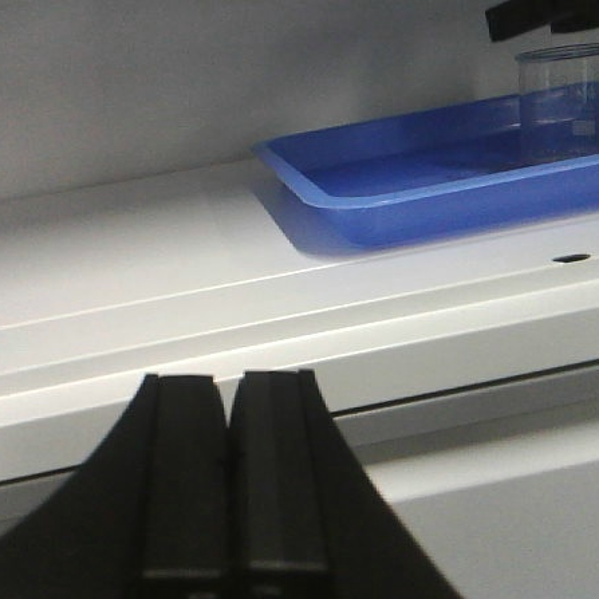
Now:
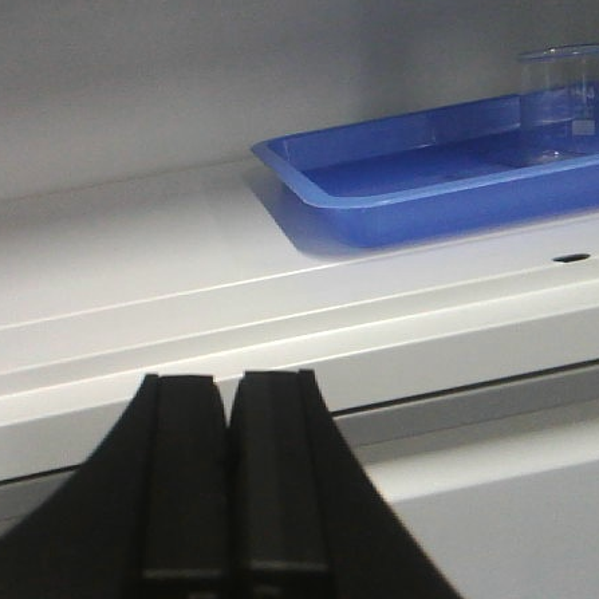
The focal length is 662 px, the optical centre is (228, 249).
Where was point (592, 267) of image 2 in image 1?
[593, 267]
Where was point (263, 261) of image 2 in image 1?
[263, 261]
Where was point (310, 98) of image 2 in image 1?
[310, 98]
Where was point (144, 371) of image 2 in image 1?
[143, 372]
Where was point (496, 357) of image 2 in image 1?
[497, 357]
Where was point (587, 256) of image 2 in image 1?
[587, 256]
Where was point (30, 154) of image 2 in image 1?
[29, 154]
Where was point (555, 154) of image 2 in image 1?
[556, 154]
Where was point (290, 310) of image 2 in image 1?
[290, 310]
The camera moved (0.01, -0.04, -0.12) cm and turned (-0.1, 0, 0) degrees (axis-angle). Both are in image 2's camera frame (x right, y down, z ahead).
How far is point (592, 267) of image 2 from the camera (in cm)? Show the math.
Same point in image 1: (593, 267)
Lens distortion: small
Corrected for the turn = (593, 267) rotated by (0.1, 0, 0) degrees = (593, 266)
Parallax in x = 593 − 592 = 1 px, too small to triangulate
Estimated depth ≈ 28.1 cm
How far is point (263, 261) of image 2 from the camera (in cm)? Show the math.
Same point in image 1: (263, 261)
Lens distortion: small
Corrected for the turn = (263, 261) rotated by (0.1, 0, 0) degrees = (263, 260)
Parallax in y = 260 − 261 = -1 px, too small to triangulate
Estimated depth ≈ 35.0 cm
